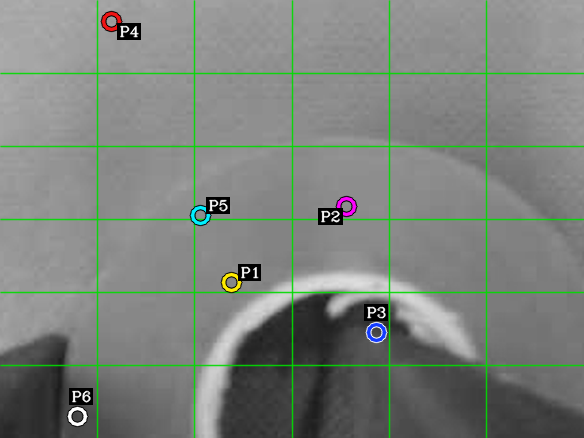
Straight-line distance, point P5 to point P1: 0.3 in.
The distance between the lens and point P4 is 6.4 in.
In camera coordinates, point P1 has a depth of 5.9 in.
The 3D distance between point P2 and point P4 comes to 1.6 in.
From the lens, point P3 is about 5.9 in away.
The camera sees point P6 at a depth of 5.8 in.
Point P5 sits 5.9 in from the camera.
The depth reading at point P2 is 5.9 in.
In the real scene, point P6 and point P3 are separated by 1.5 in, point to point.
